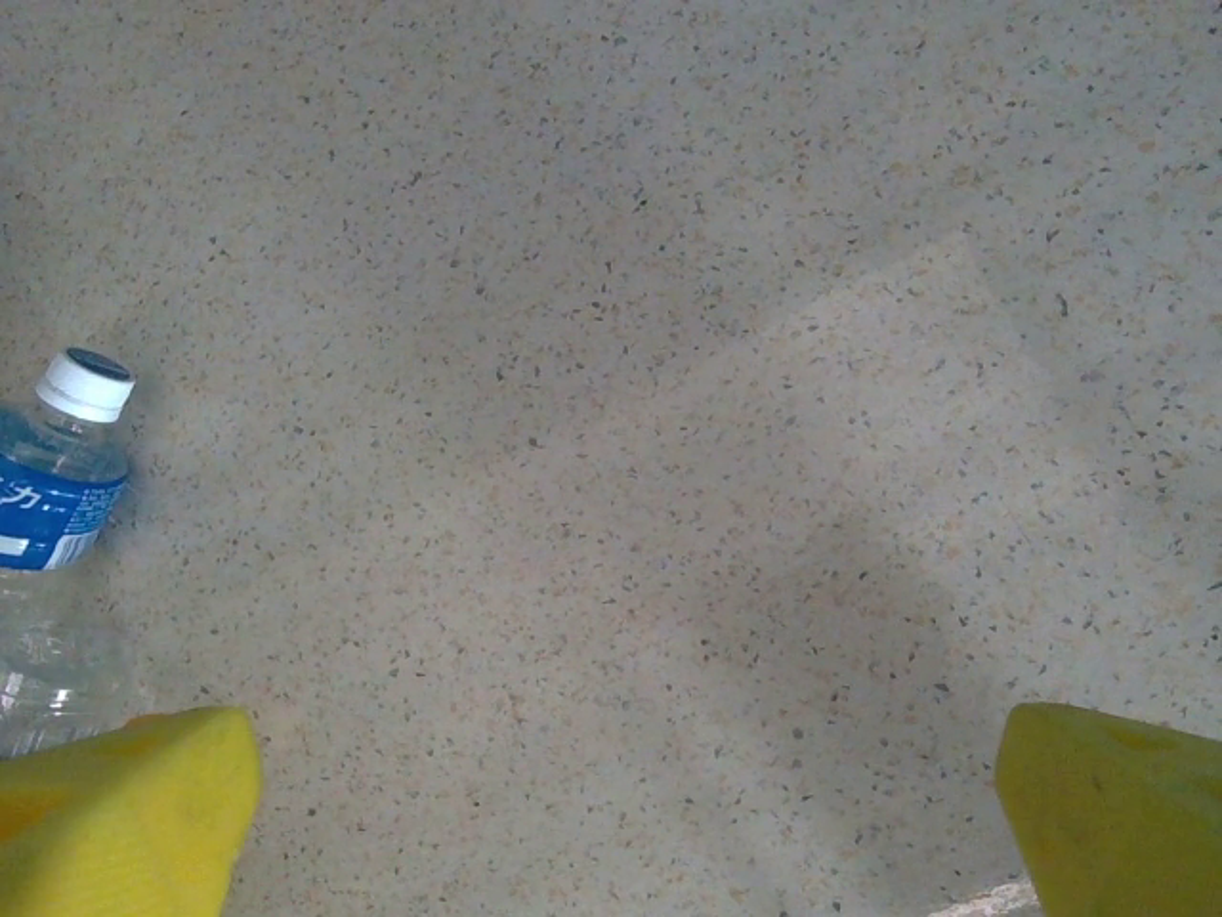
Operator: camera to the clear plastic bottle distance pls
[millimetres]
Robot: 297
